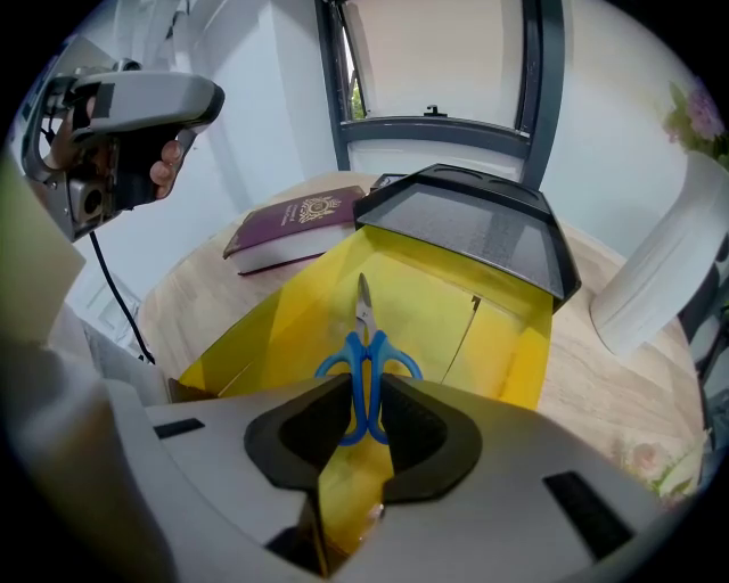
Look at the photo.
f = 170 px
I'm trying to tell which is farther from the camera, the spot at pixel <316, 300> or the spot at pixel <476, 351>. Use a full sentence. Ranking the spot at pixel <316, 300> and the spot at pixel <476, 351> by depth, the farther comes out as the spot at pixel <316, 300>.
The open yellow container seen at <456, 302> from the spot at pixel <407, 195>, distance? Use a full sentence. The distance separating the open yellow container seen at <456, 302> and the spot at pixel <407, 195> is roughly 14.8 centimeters.
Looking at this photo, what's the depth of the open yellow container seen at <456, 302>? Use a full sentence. The estimated depth of the open yellow container seen at <456, 302> from the camera is 15.8 centimeters.
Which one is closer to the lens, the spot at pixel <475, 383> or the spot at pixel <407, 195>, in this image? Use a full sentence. Comparing the spot at pixel <475, 383> with the spot at pixel <407, 195>, the nearer to the camera is the spot at pixel <475, 383>.
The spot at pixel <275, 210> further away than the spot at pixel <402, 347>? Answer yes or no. Yes
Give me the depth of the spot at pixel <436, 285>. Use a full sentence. The range from the camera to the spot at pixel <436, 285> is 17.4 centimeters.
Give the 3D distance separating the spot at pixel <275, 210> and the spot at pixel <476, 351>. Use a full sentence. In the real scene, the spot at pixel <275, 210> and the spot at pixel <476, 351> are separated by 34.8 centimeters, point to point.
